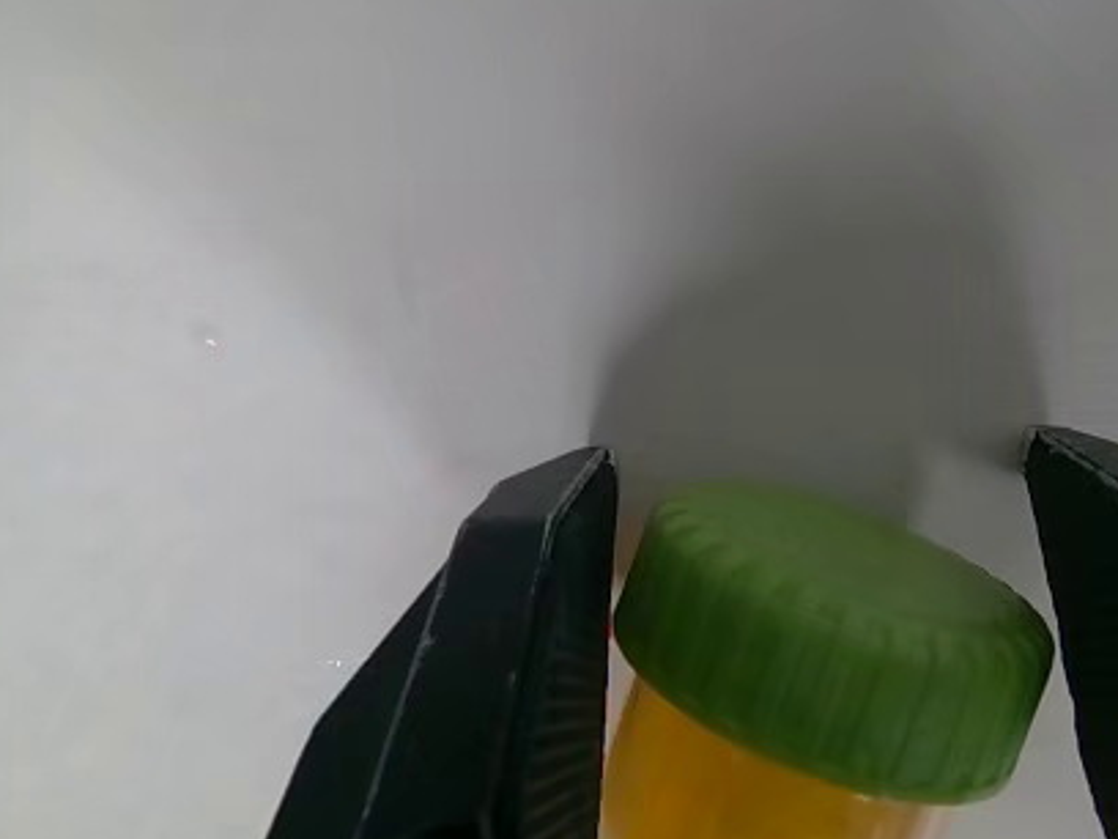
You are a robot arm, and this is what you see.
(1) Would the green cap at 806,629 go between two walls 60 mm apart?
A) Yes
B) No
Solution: A) Yes
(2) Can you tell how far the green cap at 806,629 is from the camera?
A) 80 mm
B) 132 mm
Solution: A) 80 mm
